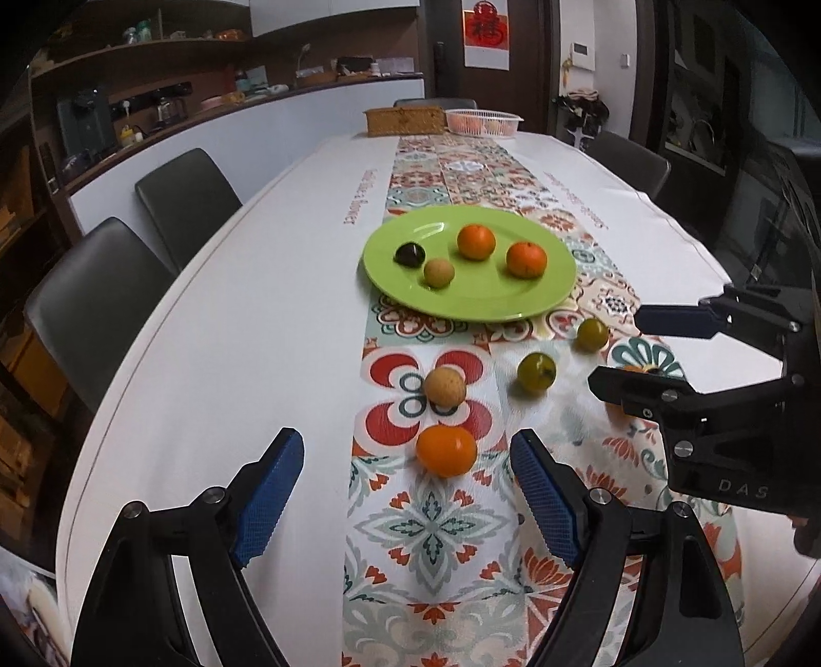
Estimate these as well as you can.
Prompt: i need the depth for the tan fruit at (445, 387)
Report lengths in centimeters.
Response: 19.5 cm

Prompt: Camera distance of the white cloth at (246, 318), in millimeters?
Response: 285 mm

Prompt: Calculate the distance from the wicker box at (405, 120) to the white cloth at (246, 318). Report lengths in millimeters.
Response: 898 mm

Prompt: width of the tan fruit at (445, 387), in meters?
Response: 0.028 m

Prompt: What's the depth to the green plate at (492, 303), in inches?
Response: 10.0 in

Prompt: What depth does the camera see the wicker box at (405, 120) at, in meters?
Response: 0.822 m

